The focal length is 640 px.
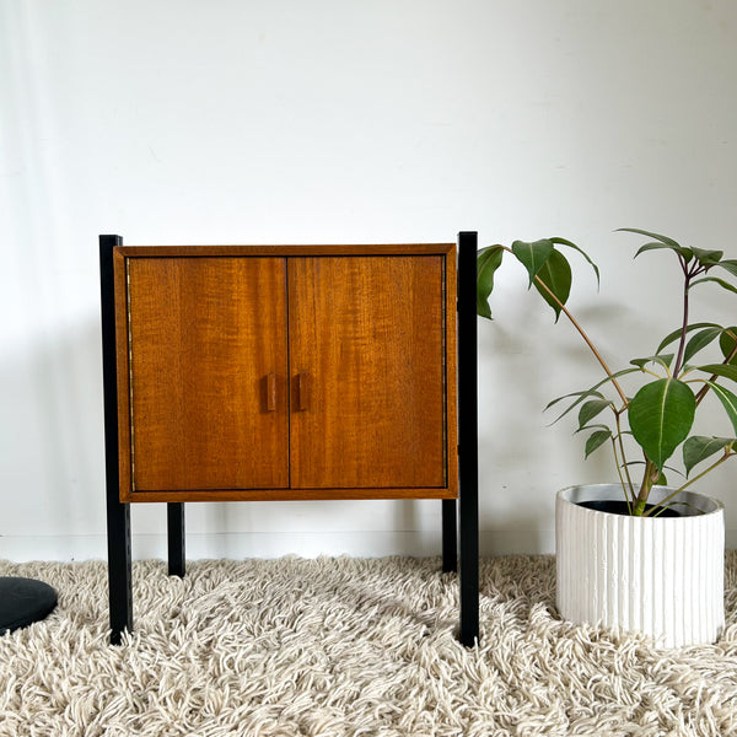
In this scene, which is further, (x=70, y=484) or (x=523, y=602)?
(x=70, y=484)

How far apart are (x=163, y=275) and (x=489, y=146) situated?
2.90 feet

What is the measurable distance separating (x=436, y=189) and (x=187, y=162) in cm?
61

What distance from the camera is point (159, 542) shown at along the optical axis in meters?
1.61

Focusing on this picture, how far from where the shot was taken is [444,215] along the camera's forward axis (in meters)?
1.57

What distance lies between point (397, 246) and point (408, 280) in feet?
0.20

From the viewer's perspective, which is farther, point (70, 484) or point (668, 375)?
point (70, 484)

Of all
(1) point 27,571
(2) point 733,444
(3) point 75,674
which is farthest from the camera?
(1) point 27,571

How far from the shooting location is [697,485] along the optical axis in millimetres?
1631

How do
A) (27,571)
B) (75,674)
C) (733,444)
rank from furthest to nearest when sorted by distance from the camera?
(27,571), (733,444), (75,674)

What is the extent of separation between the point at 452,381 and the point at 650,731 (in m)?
0.57

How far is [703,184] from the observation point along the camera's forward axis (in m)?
1.56

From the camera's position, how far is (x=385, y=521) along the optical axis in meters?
1.62

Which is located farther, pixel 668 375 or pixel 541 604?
pixel 541 604

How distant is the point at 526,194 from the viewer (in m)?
1.57

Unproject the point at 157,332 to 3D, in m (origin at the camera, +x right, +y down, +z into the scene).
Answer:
(-0.36, -0.06, 1.09)

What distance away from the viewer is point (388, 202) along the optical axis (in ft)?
5.12

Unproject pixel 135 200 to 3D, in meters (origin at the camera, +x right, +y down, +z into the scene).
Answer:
(-0.57, -0.41, 1.55)

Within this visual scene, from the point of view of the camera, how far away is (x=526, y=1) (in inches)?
60.1

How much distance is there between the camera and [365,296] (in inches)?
42.9

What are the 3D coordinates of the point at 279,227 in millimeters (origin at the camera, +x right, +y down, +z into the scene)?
(-218, -345, 1560)

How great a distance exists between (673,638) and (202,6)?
65.8 inches

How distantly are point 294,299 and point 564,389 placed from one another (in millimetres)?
823
